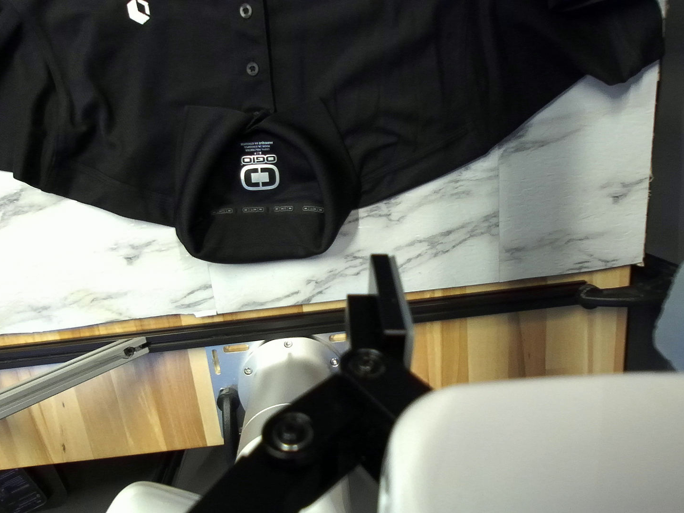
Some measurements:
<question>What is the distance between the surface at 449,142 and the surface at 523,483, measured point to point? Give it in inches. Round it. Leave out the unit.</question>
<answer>18</answer>
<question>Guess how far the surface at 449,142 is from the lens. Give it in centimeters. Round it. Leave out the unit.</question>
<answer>50</answer>
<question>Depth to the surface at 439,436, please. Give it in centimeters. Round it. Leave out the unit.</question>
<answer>7</answer>
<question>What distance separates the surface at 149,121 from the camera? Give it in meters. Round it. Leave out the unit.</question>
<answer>0.47</answer>
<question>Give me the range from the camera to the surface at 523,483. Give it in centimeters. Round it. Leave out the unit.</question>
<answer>6</answer>
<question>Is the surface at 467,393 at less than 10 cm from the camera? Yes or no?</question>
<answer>Yes</answer>
